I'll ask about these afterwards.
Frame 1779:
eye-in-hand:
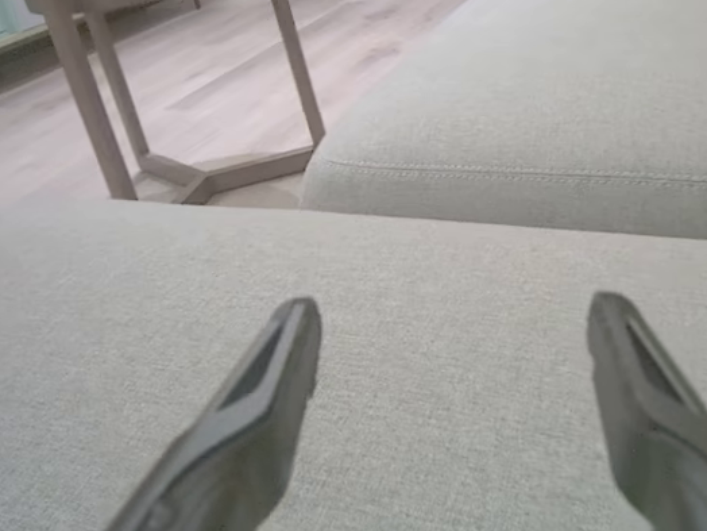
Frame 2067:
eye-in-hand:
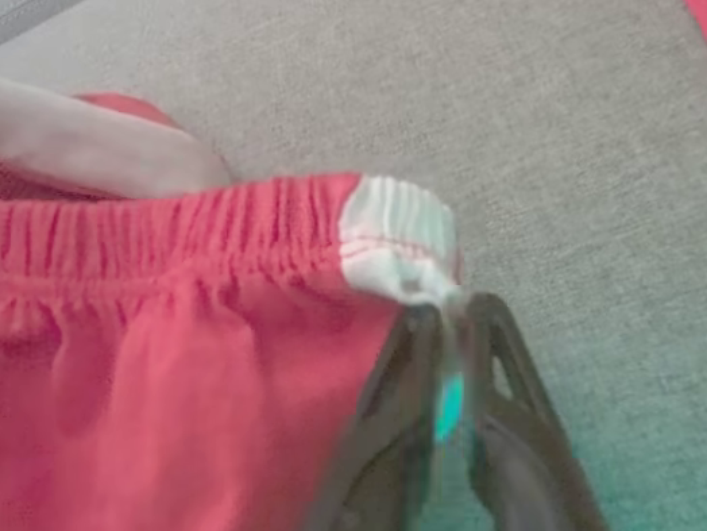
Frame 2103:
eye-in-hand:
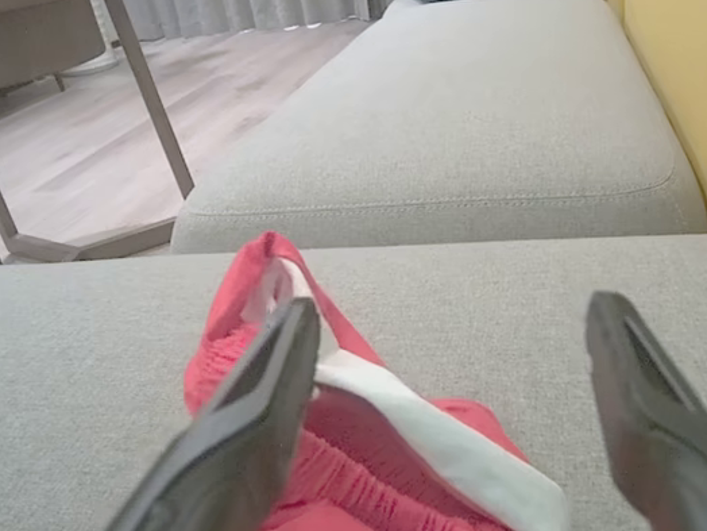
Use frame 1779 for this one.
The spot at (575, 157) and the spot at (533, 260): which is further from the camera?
the spot at (575, 157)
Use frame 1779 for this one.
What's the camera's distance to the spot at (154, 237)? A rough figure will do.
19 inches
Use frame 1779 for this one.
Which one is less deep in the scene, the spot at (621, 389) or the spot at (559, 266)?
the spot at (621, 389)
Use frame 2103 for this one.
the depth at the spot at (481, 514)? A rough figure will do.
8 inches
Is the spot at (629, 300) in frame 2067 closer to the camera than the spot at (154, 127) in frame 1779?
yes
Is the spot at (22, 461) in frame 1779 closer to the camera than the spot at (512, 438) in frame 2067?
no
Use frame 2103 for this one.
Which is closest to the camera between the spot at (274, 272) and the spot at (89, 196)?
the spot at (274, 272)
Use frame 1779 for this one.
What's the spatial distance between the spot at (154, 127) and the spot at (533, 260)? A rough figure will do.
65 inches
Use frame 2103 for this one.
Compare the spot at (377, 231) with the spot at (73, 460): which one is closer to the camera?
the spot at (73, 460)
